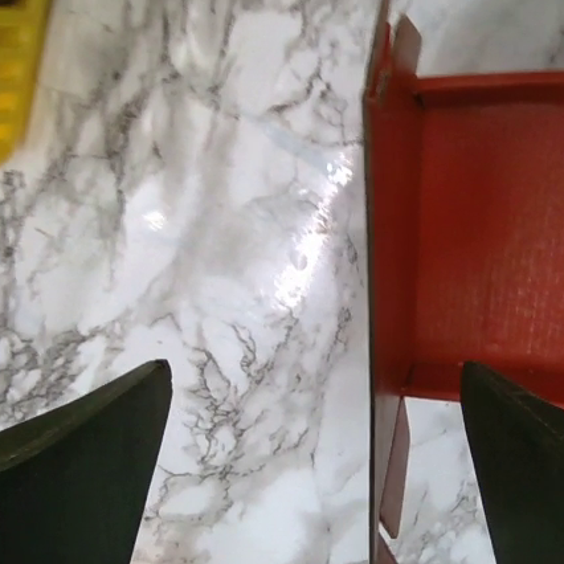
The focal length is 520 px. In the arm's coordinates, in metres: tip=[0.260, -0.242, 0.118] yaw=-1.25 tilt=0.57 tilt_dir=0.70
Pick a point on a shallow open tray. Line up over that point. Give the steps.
Shallow open tray: pixel (511, 236)
Going straight down, the gripper lands at: (372, 274)
Offset right in the picture ≈ 0.060 m
Offset up in the picture ≈ 0.021 m
Picture right, in the arm's axes = (cos(yaw), sin(yaw)) = (cos(-1.25), sin(-1.25)) = (0.315, -0.949)
Picture up, in the arm's axes = (-sin(yaw), cos(yaw)) = (0.949, 0.315)
Move = offset right × picture right + offset up × picture up = 0.060 × (0.315, -0.949) + 0.021 × (0.949, 0.315) = (0.039, -0.050) m
New position = tip + move = (0.260, -0.242) + (0.039, -0.050) = (0.299, -0.292) m
Distance to move = √(0.039² + (-0.050)²) = 0.063 m
Already lined up (within 0.02 m)? 0.063 ≥ 0.02, so no
